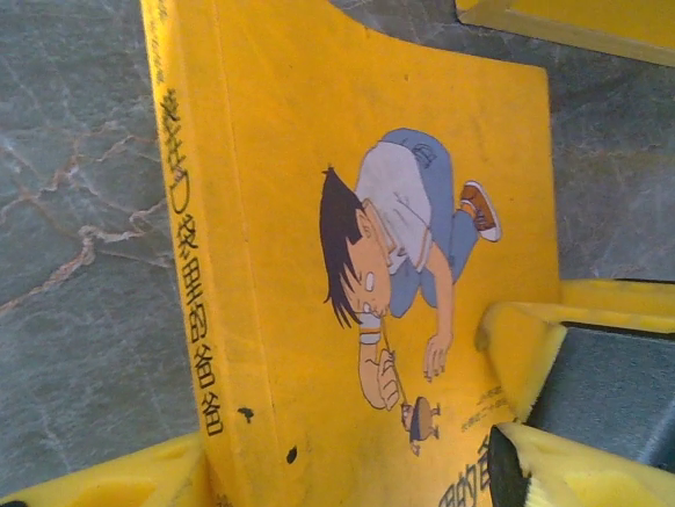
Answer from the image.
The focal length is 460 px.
How far apart are the jaw tips and the yellow book at (415,165) in inches? Just the number.
Answer: 3.4
